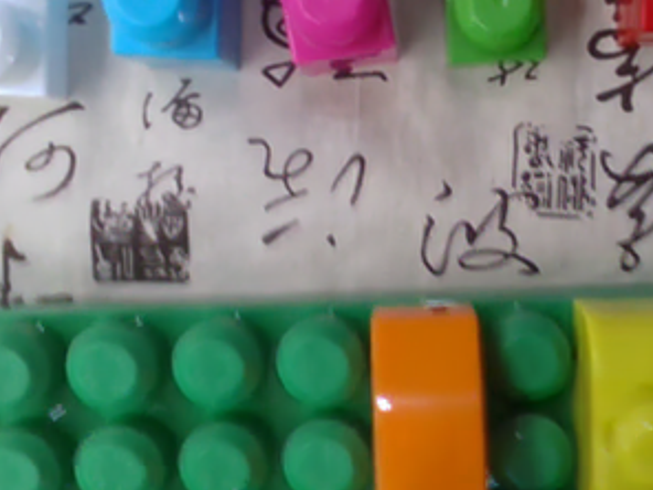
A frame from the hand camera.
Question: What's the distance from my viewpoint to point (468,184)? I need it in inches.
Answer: 13.0

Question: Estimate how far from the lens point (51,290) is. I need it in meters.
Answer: 0.345

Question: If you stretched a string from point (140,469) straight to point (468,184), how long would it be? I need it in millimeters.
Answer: 138

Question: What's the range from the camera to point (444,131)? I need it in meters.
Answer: 0.330

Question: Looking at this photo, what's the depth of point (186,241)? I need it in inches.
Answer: 13.4

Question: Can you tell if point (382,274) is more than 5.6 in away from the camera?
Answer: Yes

